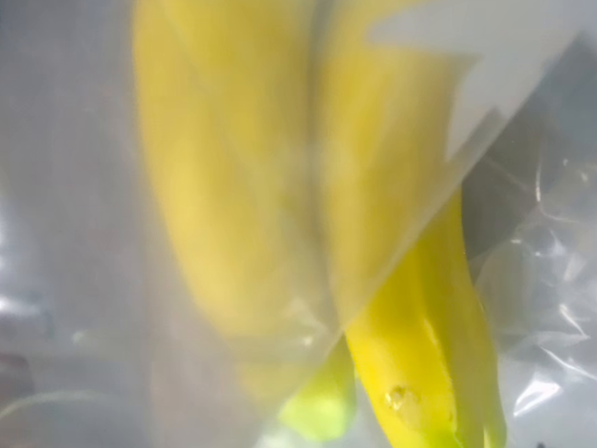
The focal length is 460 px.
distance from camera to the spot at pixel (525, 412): 172 mm
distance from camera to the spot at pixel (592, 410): 152 mm
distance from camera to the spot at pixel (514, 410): 176 mm
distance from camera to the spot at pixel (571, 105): 128 mm
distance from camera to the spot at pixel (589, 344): 146 mm
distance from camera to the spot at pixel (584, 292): 142 mm
